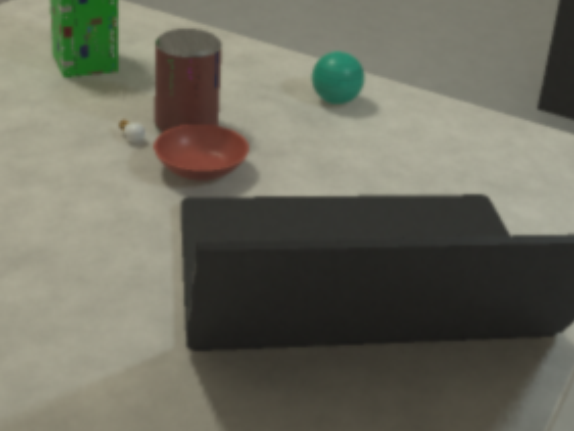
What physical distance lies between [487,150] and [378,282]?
487mm

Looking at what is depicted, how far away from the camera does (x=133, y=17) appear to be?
1.43 meters

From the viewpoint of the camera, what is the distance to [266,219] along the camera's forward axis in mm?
981

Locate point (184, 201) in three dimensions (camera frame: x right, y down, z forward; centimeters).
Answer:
(-10.2, -1.5, 99.9)

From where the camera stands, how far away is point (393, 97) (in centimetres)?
126.2

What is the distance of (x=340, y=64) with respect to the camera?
1.19 m

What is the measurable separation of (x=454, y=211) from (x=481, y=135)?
20.5 centimetres

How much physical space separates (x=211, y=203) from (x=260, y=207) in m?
0.05

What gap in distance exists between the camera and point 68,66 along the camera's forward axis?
1.24 metres

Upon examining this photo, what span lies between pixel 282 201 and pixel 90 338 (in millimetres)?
260

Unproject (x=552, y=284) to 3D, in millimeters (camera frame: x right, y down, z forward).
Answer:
(203, 53, 751)

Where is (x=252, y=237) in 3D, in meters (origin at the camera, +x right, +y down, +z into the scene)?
(-0.033, 0.021, 0.952)

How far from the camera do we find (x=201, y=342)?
2.672 ft

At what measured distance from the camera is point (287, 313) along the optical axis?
766mm

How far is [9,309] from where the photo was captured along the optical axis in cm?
86.2

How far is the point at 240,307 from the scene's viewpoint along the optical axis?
745mm
